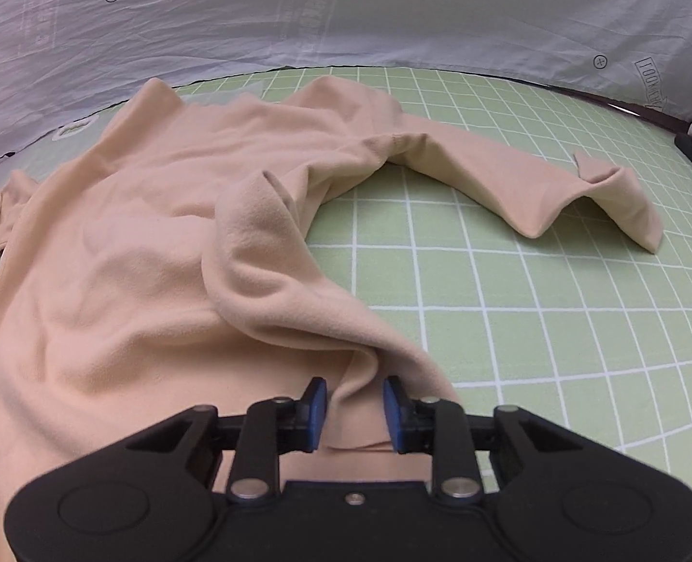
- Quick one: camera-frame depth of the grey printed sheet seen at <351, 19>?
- 42.8 cm
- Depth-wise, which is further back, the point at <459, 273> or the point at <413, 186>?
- The point at <413, 186>
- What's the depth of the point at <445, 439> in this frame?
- 7.2 cm
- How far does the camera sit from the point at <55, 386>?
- 13.4 cm
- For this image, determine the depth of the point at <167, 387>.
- 14.2 cm
